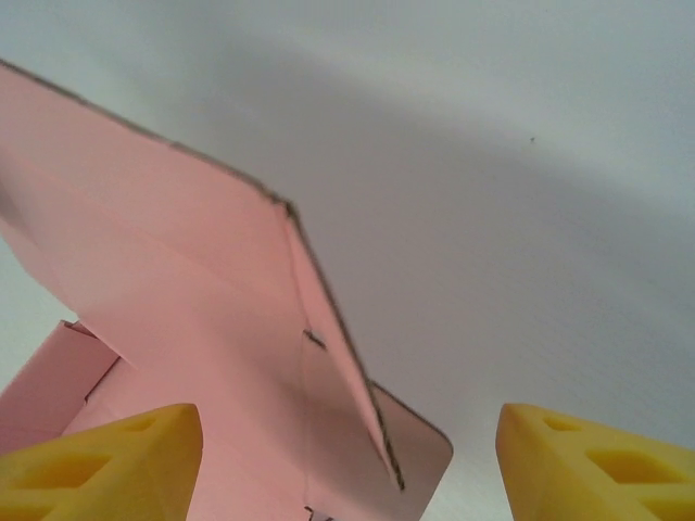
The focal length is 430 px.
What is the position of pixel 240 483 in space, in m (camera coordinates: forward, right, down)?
(0.193, -0.050, 0.102)

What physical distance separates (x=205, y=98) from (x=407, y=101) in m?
0.15

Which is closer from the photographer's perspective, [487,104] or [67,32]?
[487,104]

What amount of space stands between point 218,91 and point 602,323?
28.3 centimetres

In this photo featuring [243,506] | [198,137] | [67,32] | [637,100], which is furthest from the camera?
[67,32]

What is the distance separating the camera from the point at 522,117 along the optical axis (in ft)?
0.77

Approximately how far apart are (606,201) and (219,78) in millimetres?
268

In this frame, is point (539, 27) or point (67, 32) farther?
point (67, 32)

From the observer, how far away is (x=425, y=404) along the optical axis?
0.19m

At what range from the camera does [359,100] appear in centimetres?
27.0

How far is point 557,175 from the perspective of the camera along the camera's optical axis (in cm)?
21.7

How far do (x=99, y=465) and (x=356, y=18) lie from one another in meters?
0.31

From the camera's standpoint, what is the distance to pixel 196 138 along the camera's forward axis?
294 mm

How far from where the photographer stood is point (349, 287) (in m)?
0.22

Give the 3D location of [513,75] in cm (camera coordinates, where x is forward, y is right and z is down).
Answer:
(24.8, 9.7, -10.9)

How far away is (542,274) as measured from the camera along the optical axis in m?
0.20

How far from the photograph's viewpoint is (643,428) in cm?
16.7

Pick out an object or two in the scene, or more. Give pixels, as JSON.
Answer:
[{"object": "paper box", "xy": [185, 271]}]
